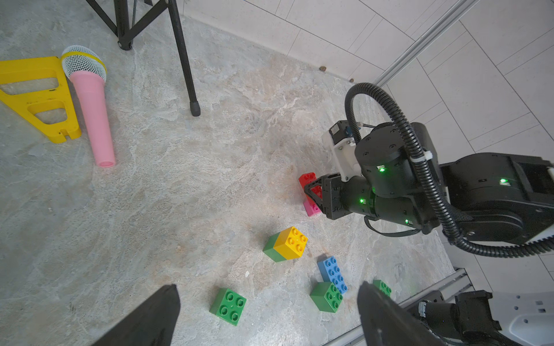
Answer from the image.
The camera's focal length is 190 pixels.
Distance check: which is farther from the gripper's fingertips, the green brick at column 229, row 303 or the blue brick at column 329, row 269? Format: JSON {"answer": "blue brick"}
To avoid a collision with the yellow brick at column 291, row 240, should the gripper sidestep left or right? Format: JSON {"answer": "left"}
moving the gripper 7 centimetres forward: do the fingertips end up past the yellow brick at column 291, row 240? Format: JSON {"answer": false}
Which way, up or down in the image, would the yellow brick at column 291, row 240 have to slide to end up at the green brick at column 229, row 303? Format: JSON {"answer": "down"}
